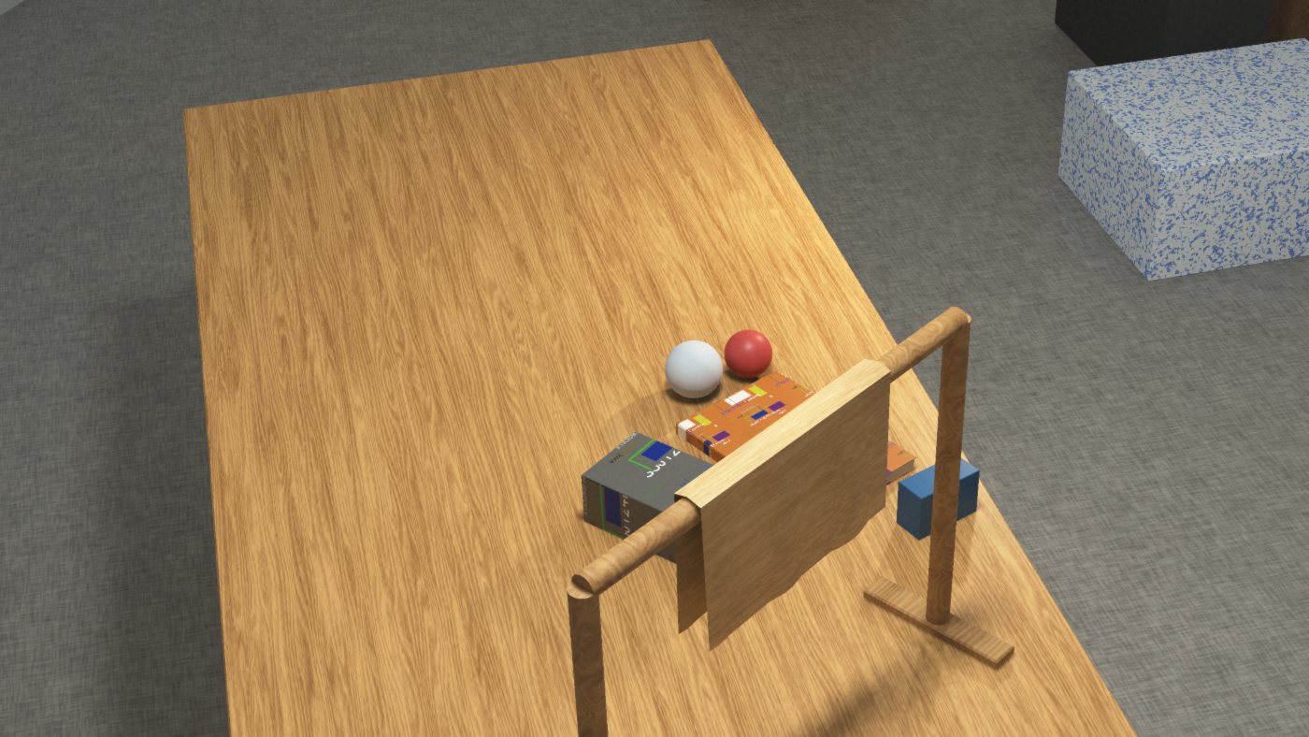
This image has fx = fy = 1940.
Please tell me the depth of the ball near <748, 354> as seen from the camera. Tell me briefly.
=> Estimated at 7.3 ft.
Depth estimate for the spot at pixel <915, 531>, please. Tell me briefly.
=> Estimated at 6.6 ft.
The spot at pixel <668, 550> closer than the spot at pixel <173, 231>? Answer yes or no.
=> Yes.
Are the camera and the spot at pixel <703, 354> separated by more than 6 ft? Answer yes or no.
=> Yes.
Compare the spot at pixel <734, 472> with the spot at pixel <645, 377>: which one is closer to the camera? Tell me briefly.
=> The spot at pixel <734, 472>, it seems.
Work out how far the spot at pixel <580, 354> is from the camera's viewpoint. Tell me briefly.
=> Around 7.6 ft.
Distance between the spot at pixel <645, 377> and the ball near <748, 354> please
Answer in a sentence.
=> It's about 0.4 ft.
